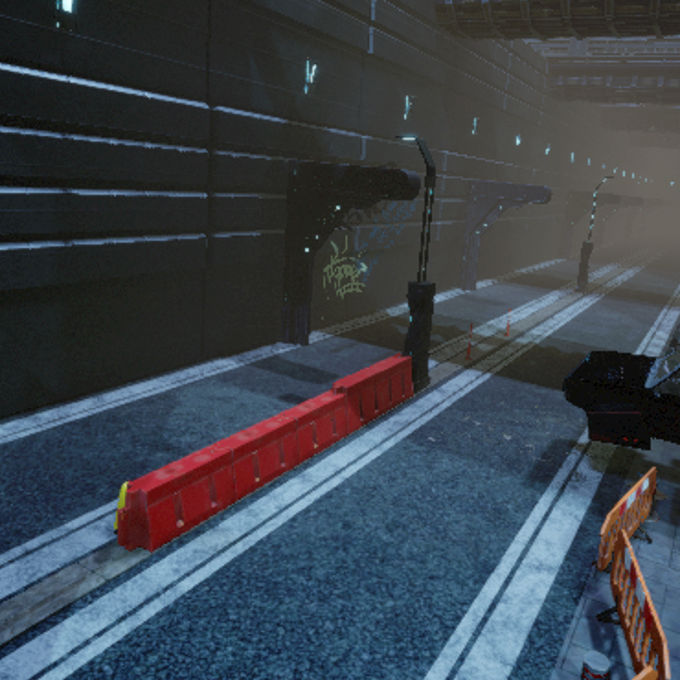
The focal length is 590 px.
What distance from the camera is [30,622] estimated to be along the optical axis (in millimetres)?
6742

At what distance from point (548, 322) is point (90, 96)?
16.2 metres

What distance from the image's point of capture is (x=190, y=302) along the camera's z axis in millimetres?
14117

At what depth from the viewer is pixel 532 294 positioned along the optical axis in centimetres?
2602

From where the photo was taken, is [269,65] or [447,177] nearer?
[269,65]

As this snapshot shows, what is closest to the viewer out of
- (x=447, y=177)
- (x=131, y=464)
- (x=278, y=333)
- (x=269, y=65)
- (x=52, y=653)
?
(x=52, y=653)

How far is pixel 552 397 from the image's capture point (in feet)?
44.2

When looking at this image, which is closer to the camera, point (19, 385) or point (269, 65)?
point (19, 385)

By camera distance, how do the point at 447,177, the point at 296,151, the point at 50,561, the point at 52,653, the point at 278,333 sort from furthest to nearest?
the point at 447,177 → the point at 278,333 → the point at 296,151 → the point at 50,561 → the point at 52,653

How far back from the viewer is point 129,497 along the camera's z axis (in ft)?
25.0

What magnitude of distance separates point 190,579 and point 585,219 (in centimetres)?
4582

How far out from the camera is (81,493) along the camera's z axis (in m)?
9.13

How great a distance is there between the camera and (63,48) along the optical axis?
1055cm

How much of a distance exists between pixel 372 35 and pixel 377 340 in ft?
30.1

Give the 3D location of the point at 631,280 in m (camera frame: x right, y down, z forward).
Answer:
(17.37, -3.58, 32.68)

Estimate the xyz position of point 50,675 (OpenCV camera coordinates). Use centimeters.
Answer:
(-259, 305, 613)

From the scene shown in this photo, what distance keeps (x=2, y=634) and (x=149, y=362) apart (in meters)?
7.48

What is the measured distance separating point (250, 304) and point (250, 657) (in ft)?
34.2

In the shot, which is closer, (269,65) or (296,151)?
(269,65)

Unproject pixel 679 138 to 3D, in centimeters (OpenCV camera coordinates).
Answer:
(3329, -1980, 5225)

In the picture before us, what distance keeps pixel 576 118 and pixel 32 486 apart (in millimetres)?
38880

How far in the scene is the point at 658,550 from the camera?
26.0ft

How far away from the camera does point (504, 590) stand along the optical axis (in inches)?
282
